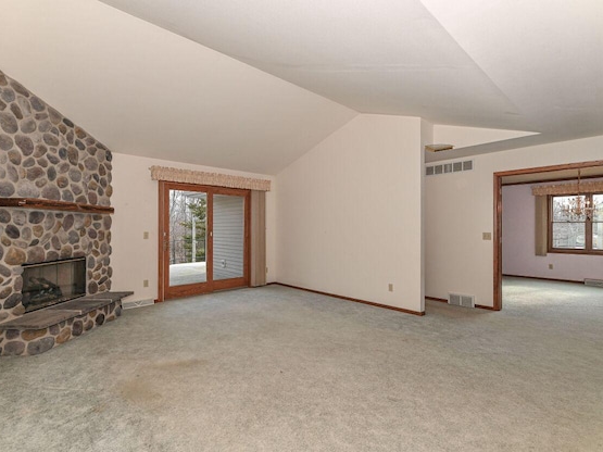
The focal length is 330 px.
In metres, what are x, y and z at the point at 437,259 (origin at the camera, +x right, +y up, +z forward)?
(2.19, -0.54, 5.34)

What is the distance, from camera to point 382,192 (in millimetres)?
4846

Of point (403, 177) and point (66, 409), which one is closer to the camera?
point (66, 409)

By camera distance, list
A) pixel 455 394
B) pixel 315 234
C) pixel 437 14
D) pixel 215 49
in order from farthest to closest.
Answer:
pixel 315 234, pixel 215 49, pixel 455 394, pixel 437 14

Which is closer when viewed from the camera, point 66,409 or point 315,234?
point 66,409

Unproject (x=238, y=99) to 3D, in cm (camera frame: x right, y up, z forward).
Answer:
(-80, 160, 417)

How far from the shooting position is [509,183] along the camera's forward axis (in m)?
7.74

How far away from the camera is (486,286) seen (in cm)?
480

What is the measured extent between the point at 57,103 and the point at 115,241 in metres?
1.89

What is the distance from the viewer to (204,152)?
17.1ft

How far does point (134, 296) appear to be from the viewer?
4.82 m

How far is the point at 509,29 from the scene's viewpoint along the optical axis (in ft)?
6.20

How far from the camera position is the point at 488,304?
4.76 metres

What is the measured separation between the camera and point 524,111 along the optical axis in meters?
3.25

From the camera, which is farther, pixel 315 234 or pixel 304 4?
pixel 315 234

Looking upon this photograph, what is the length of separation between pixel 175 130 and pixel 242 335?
2.87 m

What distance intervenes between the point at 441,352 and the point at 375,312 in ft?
4.85

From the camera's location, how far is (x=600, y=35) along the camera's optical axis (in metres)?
1.88

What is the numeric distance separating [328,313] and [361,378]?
193cm

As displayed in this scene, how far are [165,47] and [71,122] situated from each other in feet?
5.68

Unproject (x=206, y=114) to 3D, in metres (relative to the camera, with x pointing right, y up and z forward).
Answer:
(-1.25, 1.46, 4.33)

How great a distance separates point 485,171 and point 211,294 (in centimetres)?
474

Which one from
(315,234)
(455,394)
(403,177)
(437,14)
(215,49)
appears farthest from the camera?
(315,234)
